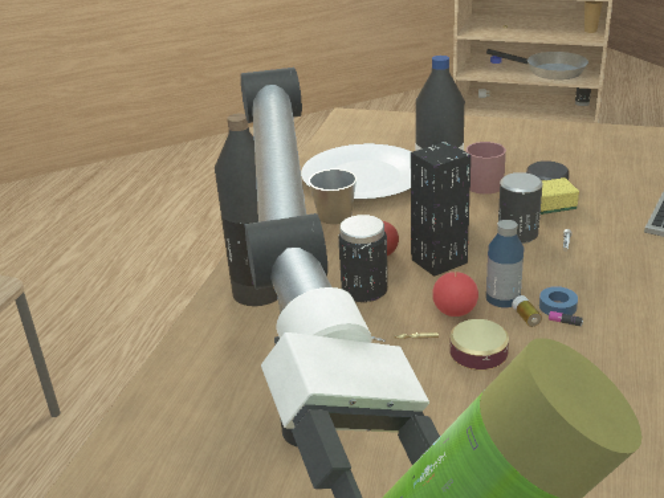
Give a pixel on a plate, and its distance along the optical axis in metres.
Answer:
(369,166), 1.756 metres

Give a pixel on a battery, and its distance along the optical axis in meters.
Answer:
[526,311], 1.239 meters

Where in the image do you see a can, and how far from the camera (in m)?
(521, 203), 1.408 m

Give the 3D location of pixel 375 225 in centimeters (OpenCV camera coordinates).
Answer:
(6.9, -3.7, 128.5)

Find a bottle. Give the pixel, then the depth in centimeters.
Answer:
(504,265), 125.0 centimeters

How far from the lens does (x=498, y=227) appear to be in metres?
1.24

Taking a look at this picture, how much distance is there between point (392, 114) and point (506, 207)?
66.0 cm

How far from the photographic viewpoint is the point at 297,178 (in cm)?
73.3

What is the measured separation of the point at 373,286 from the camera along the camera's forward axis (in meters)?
1.31

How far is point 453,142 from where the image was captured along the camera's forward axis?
4.726 feet

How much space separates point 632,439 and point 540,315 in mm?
837

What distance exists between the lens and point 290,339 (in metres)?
0.55

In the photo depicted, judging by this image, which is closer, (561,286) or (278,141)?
(278,141)

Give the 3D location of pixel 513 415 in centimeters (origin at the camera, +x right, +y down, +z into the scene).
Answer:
(9.2, 8.4, 41.1)

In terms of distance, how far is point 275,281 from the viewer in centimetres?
63.6

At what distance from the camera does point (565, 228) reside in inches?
58.76

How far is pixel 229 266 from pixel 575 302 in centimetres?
55.1

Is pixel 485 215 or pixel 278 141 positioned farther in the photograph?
pixel 485 215

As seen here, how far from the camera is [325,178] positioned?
5.184 ft

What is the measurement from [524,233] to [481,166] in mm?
213
